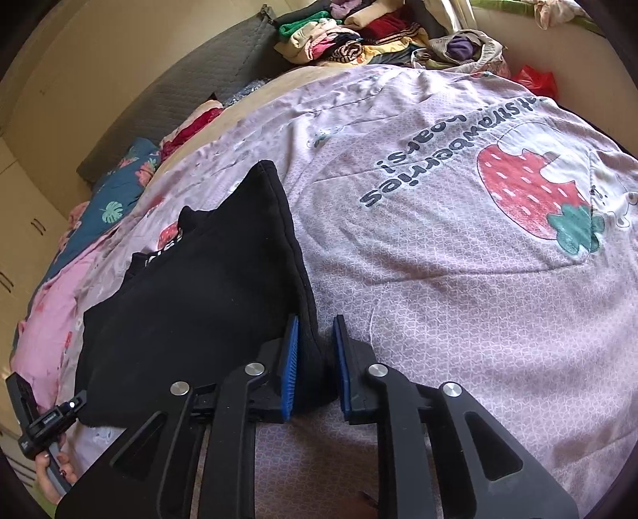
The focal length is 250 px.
> distance camera the spot at pixel (375,204)
[inches] Write numbers in words.
seven inches
> distance camera the spot at pixel (343,305)
[inches] Write numbers in words.
five inches
> distance camera the spot at pixel (178,211)
[inches] Write numbers in words.
fifteen inches
